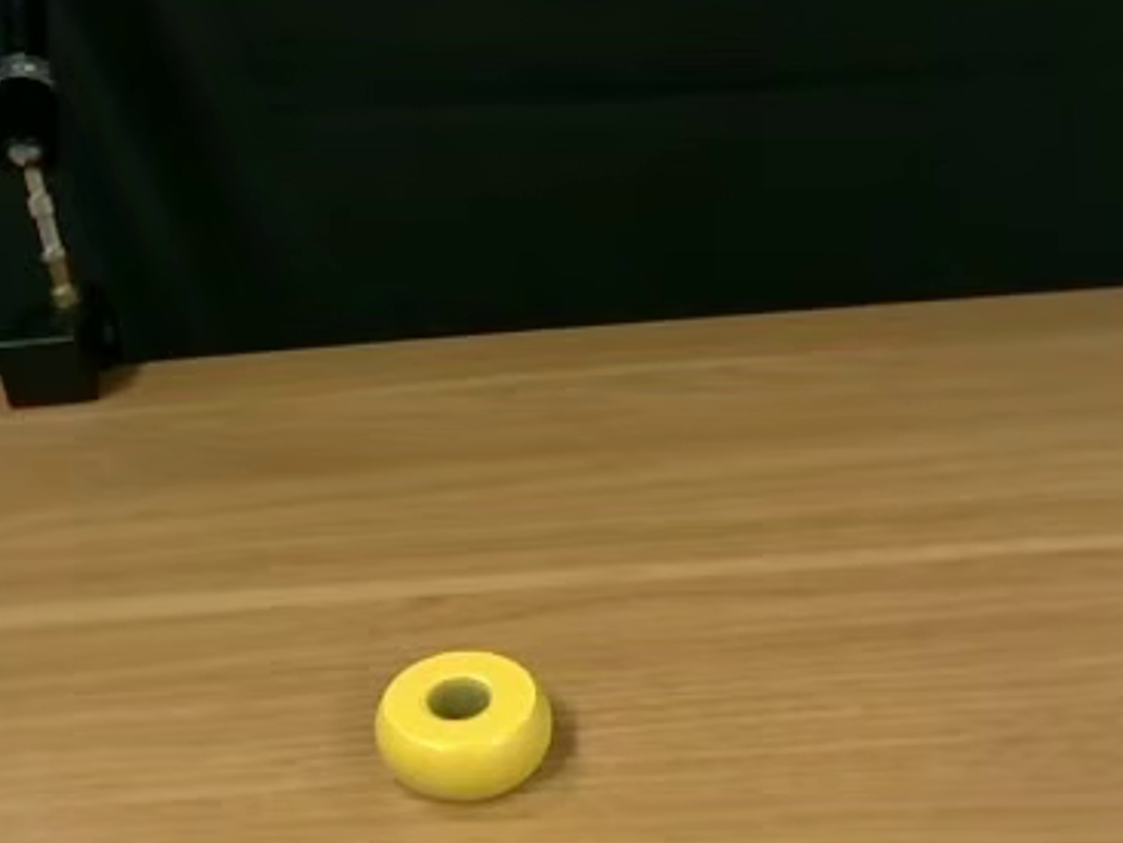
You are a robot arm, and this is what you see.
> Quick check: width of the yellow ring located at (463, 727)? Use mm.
48 millimetres
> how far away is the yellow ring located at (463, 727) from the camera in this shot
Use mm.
322 millimetres
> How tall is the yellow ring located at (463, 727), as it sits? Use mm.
21 millimetres
